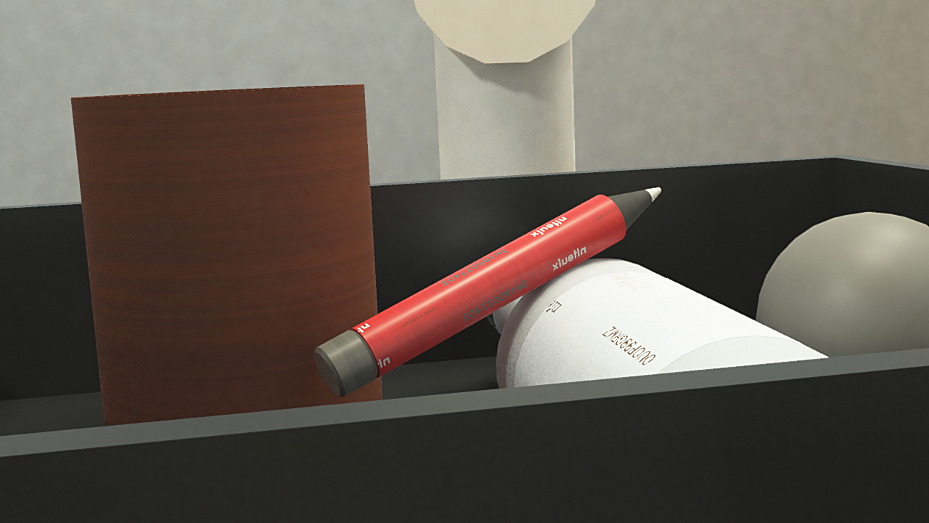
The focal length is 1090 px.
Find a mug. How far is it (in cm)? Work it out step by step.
Location: (224, 245)
Edges: (88, 261), (372, 234)
Size in pixels = √((372 − 88)² + (261 − 234)²) = 285 px
Physical size ≈ 7.8 cm
Distance = focal length × physical size ÷ size in pixels = 1090 × 7.8 ÷ 285 = 29.8 cm
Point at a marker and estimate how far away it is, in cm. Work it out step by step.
Location: (476, 291)
Edges: (479, 260), (504, 306)
Size in pixels = √((504 − 479)² + (306 − 260)²) = 52 px
Physical size ≈ 1.4 cm
Distance = focal length × physical size ÷ size in pixels = 1090 × 1.4 ÷ 52 = 29.3 cm
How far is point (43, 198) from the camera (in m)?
3.277
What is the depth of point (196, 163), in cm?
27.8
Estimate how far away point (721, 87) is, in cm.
368.3
